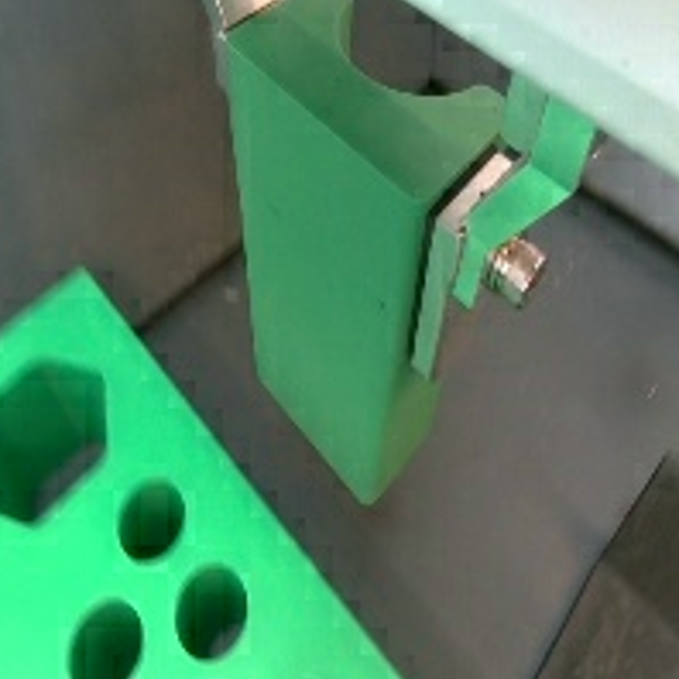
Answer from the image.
<question>Depth of pixel (x=625, y=169) from the viewer? Use a full sentence.</question>
<answer>Pixel (x=625, y=169) sits 30.5cm from the camera.</answer>
<question>Depth check: which is nearer the camera, pixel (x=286, y=464) or pixel (x=546, y=656)? Use a full sentence.</question>
<answer>Looking at pixel (x=286, y=464) and pixel (x=546, y=656), the camera sits closer to pixel (x=546, y=656).</answer>
<question>how far pixel (x=258, y=533) from pixel (x=286, y=464)
Use a full sentence.</question>
<answer>A straight line from pixel (x=258, y=533) to pixel (x=286, y=464) would be 6.7cm long.</answer>
<question>Which has more distance from the camera: pixel (x=608, y=32) or pixel (x=258, y=533)? Use a full sentence.</question>
<answer>Of pixel (x=258, y=533) and pixel (x=608, y=32), the one farther from the camera is pixel (x=258, y=533).</answer>
<question>What is the distance between the camera and pixel (x=560, y=365)? Use a full sentence.</question>
<answer>From where the picture was taken, pixel (x=560, y=365) is about 26.6cm away.</answer>
<question>What distance is pixel (x=574, y=152) from the camera at? Use a full sentence.</question>
<answer>In camera coordinates, pixel (x=574, y=152) has a depth of 9.1cm.</answer>
